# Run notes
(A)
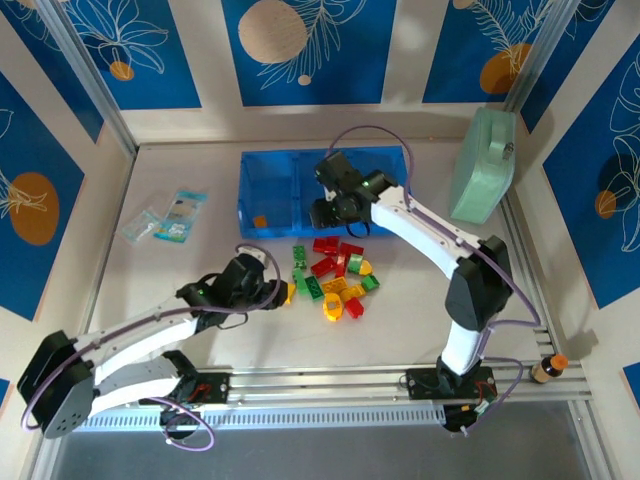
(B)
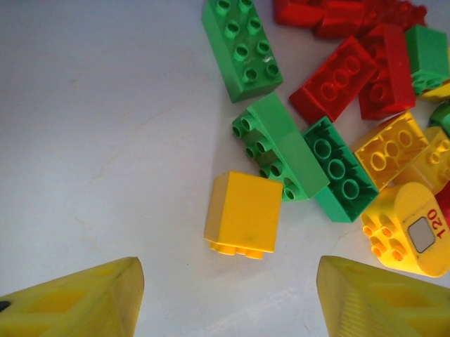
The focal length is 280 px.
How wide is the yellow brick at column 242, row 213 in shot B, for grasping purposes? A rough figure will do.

41 mm

